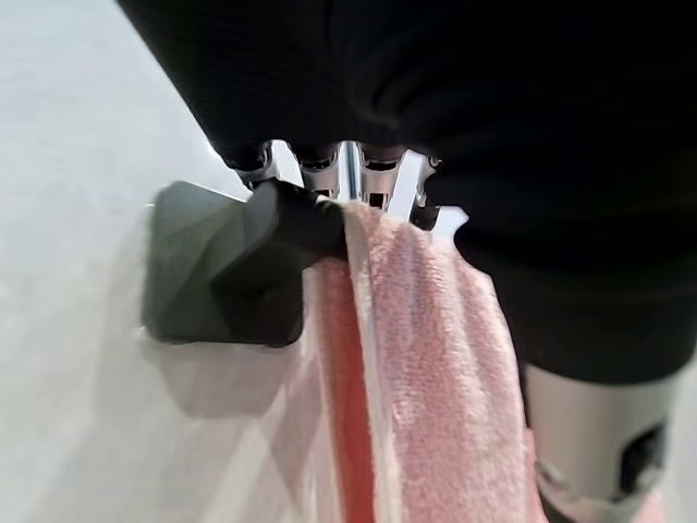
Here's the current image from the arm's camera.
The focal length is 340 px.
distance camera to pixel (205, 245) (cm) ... 19.3
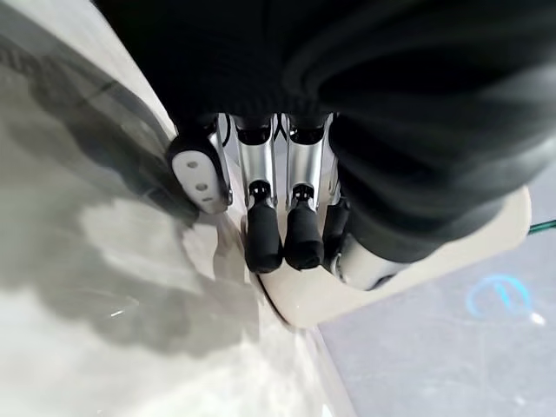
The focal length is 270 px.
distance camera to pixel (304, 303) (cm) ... 17.8
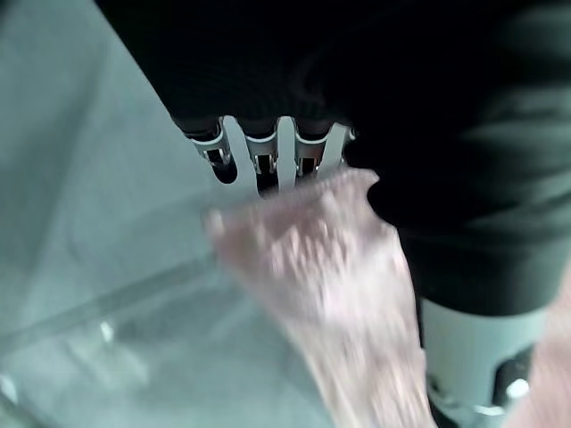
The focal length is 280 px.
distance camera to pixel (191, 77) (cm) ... 7.9
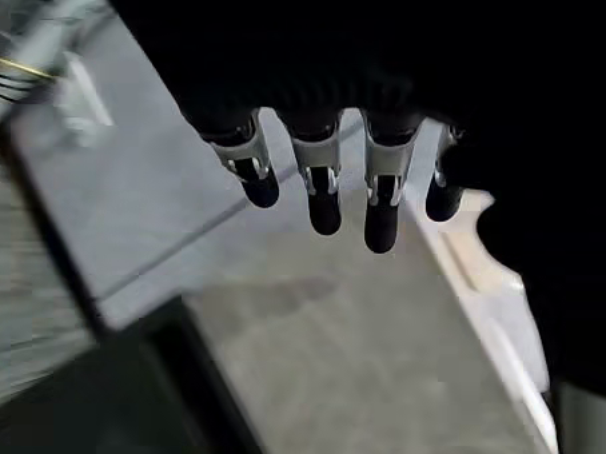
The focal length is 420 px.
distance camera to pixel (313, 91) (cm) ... 7.6
